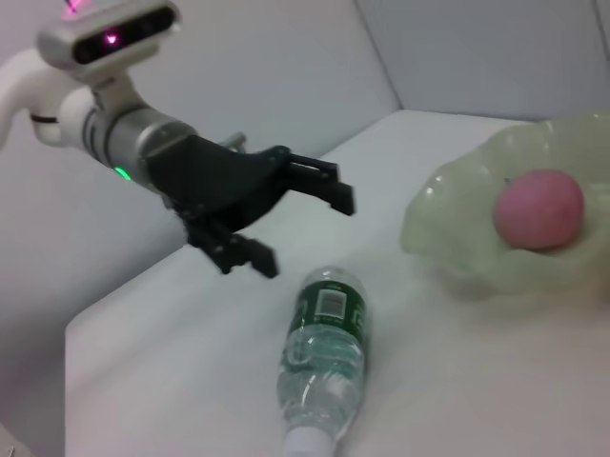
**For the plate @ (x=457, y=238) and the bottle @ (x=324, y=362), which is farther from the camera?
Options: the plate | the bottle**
the plate

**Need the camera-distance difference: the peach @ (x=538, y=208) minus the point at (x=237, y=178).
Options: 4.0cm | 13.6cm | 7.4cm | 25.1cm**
7.4cm

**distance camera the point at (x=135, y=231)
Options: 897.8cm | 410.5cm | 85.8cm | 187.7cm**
85.8cm

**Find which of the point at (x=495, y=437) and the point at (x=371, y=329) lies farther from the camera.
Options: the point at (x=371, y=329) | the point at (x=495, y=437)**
the point at (x=371, y=329)

